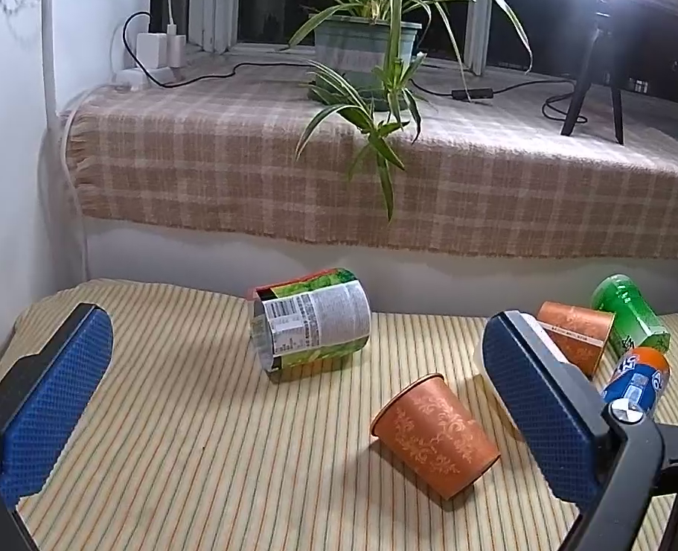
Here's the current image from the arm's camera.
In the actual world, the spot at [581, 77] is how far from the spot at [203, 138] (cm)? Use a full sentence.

The distance separating the spot at [581, 77] and the spot at [203, 138] is roughly 49.7 centimetres.

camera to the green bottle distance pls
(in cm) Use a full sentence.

The depth of the green bottle is 45.4 centimetres.

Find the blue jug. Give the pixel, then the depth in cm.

No blue jug in view, so I can't say.

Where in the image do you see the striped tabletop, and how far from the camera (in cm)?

[218, 532], 27.9 centimetres

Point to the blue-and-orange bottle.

[636, 379]

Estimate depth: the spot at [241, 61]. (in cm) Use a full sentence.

The picture puts the spot at [241, 61] at a depth of 93.9 centimetres.

